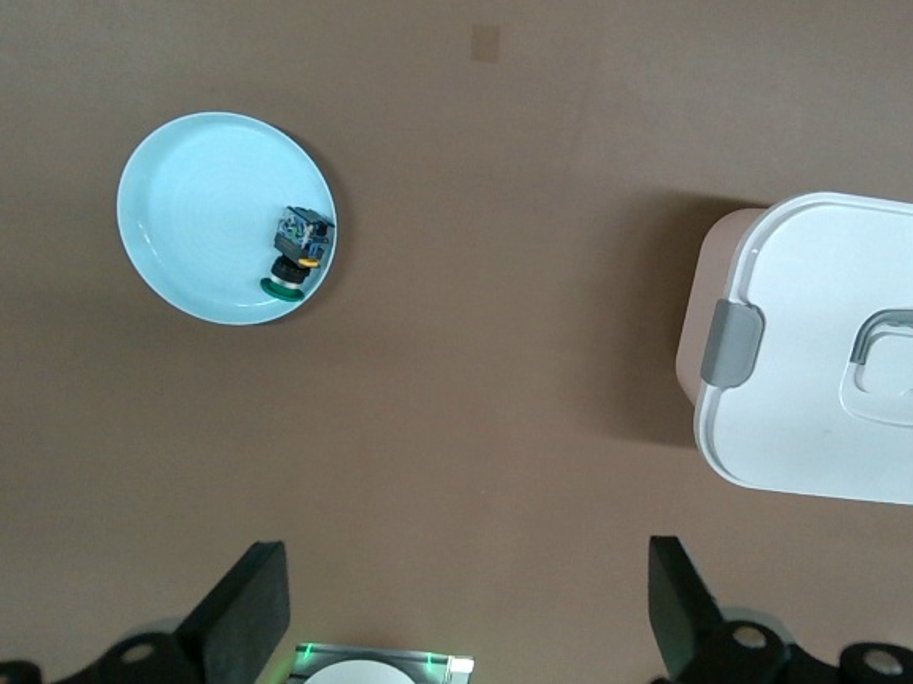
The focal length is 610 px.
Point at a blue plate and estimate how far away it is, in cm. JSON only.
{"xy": [198, 201], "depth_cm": 54.1}
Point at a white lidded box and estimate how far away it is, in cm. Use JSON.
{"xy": [861, 351], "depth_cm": 46.4}
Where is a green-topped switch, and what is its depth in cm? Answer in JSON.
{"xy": [297, 248], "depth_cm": 52.4}
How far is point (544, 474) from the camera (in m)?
0.643
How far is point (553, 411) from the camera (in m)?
0.624
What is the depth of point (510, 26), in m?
0.526
